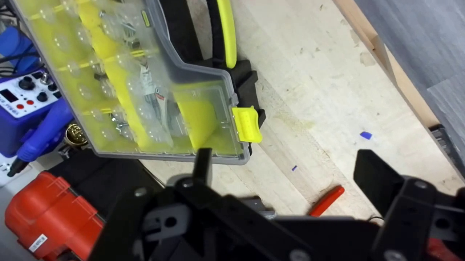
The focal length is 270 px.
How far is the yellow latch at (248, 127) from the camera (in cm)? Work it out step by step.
Physical size ≈ 4.7 cm
Opposite edges: (244, 107), (251, 142)
Size in the image = √((251 - 244)² + (142 - 107)²) = 36 px
Distance from the camera = focal length × physical size / size in the image = 270 × 4.7 / 36 = 35.2 cm
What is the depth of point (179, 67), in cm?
33.7
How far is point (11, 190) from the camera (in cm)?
63.8
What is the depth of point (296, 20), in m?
0.359
